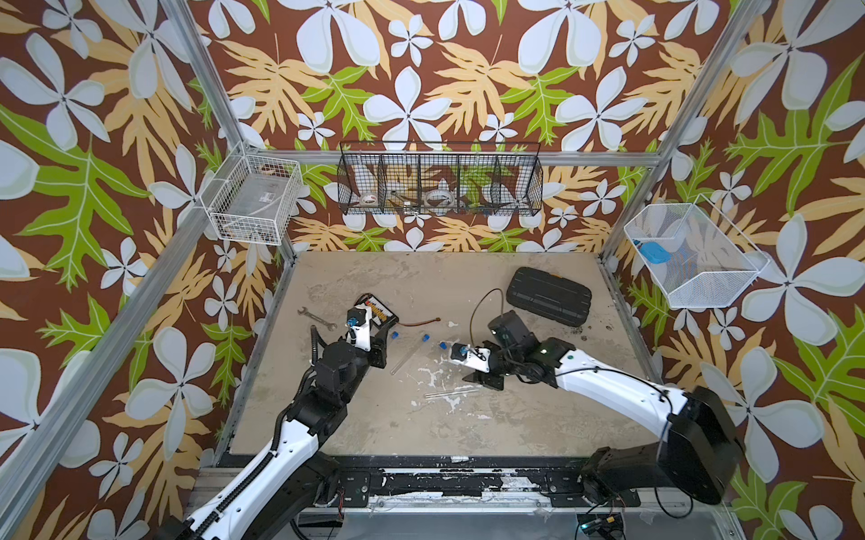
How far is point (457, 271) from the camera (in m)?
1.193
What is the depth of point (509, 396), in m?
0.899
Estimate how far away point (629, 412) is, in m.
0.494
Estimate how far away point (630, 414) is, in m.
0.493
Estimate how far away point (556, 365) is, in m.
0.566
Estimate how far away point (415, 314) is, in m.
1.073
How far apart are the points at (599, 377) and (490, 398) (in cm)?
41.4
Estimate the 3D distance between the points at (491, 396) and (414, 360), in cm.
23.9
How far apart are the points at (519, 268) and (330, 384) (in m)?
0.757
